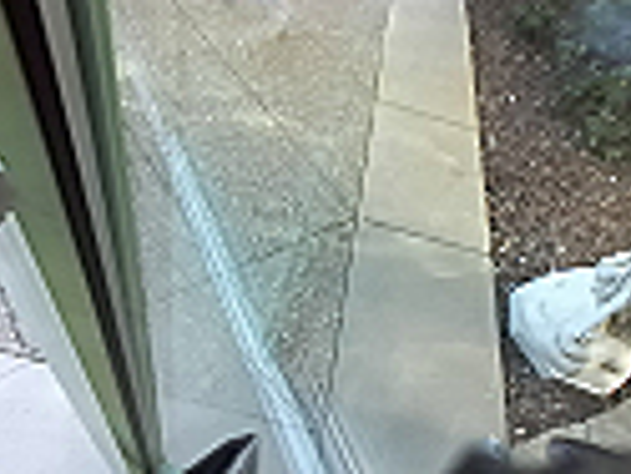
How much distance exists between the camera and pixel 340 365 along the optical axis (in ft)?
4.13

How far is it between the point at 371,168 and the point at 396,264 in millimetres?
425

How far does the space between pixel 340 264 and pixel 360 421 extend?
1.544 ft

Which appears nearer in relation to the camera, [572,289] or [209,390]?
[209,390]

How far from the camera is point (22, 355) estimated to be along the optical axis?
1187mm

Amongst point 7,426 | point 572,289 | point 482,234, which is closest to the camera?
point 7,426

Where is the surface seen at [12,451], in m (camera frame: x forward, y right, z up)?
(1.045, -0.661, -0.472)

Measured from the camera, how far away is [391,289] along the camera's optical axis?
1426mm

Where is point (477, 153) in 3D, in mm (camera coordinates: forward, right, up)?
(1959, 710, 367)

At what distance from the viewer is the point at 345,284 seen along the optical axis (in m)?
1.41

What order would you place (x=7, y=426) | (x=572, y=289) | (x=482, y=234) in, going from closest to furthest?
(x=7, y=426)
(x=572, y=289)
(x=482, y=234)

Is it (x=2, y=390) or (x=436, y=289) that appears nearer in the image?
(x=2, y=390)

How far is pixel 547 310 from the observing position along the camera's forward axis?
130.7 centimetres

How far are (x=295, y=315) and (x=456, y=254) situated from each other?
64.6 cm

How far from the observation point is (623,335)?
1.17 m

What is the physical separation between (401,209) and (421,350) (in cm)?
53.3

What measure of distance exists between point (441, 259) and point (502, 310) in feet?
0.85

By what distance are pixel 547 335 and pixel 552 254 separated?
0.49 m

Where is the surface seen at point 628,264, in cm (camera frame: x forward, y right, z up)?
(113.2, 81.5, -7.3)

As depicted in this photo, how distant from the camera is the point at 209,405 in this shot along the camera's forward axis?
1113 mm

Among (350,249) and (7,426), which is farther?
(350,249)

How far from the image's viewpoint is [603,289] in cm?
118.4

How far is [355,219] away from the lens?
61.34 inches
